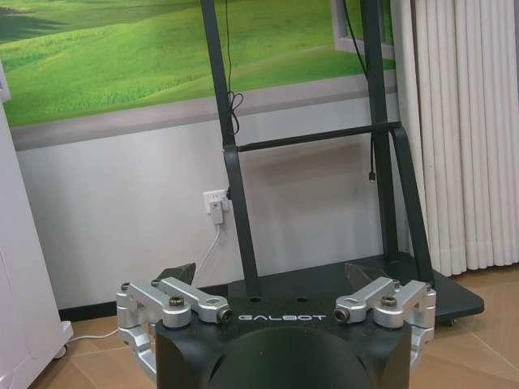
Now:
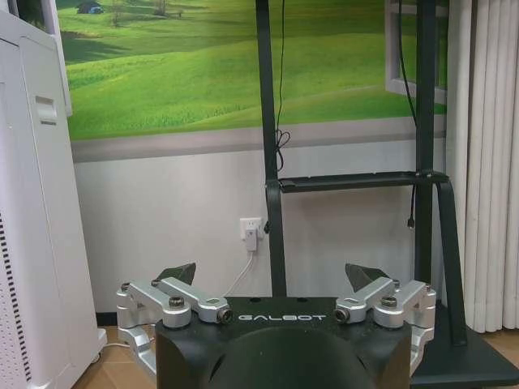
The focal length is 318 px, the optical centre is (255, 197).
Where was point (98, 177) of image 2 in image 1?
[48, 164]
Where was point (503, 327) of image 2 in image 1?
[468, 268]
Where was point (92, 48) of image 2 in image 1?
[26, 24]
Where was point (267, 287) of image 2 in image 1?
[237, 263]
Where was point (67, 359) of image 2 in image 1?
[24, 351]
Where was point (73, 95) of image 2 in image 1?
[9, 77]
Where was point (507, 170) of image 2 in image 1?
[456, 115]
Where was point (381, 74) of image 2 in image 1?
[329, 34]
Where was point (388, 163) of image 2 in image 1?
[345, 122]
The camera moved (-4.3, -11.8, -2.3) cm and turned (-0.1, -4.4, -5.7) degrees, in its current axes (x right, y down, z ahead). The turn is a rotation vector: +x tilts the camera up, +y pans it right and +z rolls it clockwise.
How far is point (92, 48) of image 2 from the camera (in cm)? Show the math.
Match in image 1: (26, 24)
Lens distortion: small
Without the rotation = (26, 24) rotated by (0.1, 4.4, 5.7) degrees = (78, 12)
Shift in y = 12 - 48 = -36 px
Pixels from centre = 12 - 197 = -185 px
Depth = (focal length * move down - pixels from centre * move ahead) / shift = (318 * (-11.8) - (-185) * (-2.3)) / (-36) = (-3752.4 - 425.5) / (-36) = -4177.9 / (-36) = 116.1 cm
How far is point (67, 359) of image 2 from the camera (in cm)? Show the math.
Match in image 1: (24, 351)
Lens distortion: small
Without the rotation = (24, 351) rotated by (0.1, 4.4, 5.7) degrees = (46, 321)
Shift in y = 321 - 359 = -38 px
Pixels from centre = 321 - 197 = 124 px
Depth = (focal length * move down - pixels from centre * move ahead) / shift = (318 * (-11.8) - 124 * (-2.3)) / (-38) = (-3752.4 - (-285.2)) / (-38) = -3467.2 / (-38) = 91.2 cm
